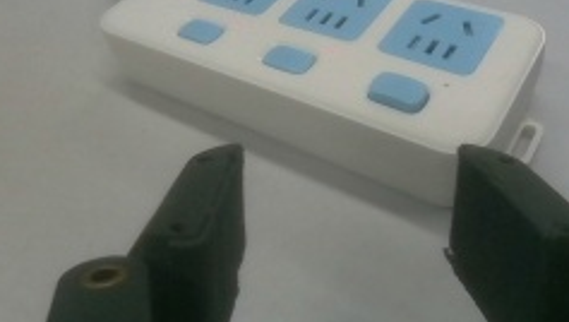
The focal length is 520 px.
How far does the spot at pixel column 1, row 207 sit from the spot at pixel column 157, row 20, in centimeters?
A straight line from the spot at pixel column 157, row 20 to the spot at pixel column 1, row 207 would be 9.3 centimeters long.
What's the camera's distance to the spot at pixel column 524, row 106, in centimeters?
The spot at pixel column 524, row 106 is at a depth of 17.2 centimeters.
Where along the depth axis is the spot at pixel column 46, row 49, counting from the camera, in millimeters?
The spot at pixel column 46, row 49 has a depth from the camera of 262 millimeters.
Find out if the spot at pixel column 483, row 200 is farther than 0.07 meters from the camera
yep
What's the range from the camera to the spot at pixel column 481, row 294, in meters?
The spot at pixel column 481, row 294 is at a depth of 0.088 meters.
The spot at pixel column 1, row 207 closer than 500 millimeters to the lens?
yep
